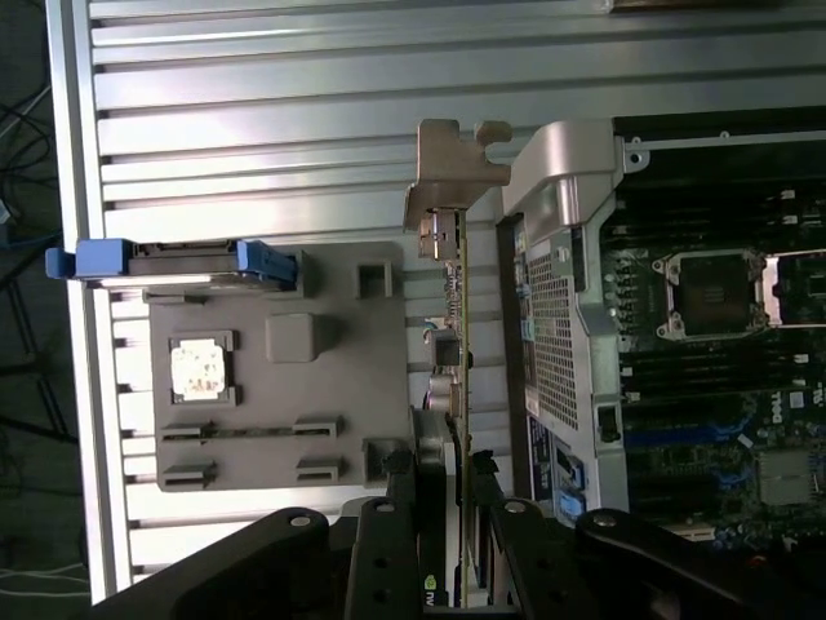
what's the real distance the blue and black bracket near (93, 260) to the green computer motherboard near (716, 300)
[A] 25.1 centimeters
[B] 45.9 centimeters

[B]

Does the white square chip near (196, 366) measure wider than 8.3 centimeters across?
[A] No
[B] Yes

[A]

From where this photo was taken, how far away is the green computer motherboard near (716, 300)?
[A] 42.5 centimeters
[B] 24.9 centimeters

[A]

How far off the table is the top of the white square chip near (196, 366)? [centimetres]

2.2 centimeters

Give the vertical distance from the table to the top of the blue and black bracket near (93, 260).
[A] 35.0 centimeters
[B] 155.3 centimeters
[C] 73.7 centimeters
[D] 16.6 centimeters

[D]

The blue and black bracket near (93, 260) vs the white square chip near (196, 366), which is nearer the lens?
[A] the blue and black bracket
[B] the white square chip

[A]

